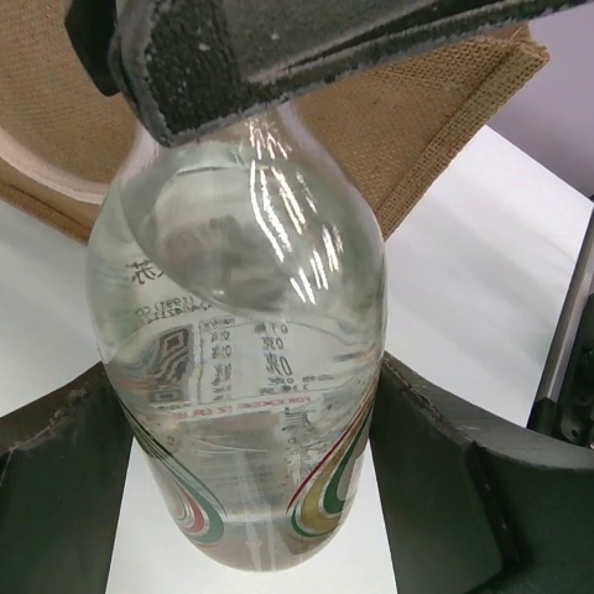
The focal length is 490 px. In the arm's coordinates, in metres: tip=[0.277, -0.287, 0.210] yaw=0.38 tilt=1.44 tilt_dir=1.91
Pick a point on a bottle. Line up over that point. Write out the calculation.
Bottle: at (235, 281)
Where the gripper would land: (252, 358)
Offset right in the image ≈ -0.021 m
Offset up in the image ≈ -0.017 m (measured in the arm's xy plane; from this camera angle, the point appears above the landing spot)
Image right, in the arm's axes = (cos(yaw), sin(yaw)) = (cos(0.38), sin(0.38)) = (0.929, 0.371)
Image up, in the arm's axes = (-sin(yaw), cos(yaw)) = (-0.371, 0.929)
Move = offset right × image right + offset up × image up = -0.021 × (0.929, 0.371) + (-0.017) × (-0.371, 0.929) = (-0.013, -0.024) m
Target = tip + move = (0.277, -0.287) + (-0.013, -0.024) = (0.264, -0.311) m
Distance to move = √((-0.013)² + (-0.024)²) = 0.027 m
Lined up already (within 0.02 m)? 0.027 ≥ 0.02, so no
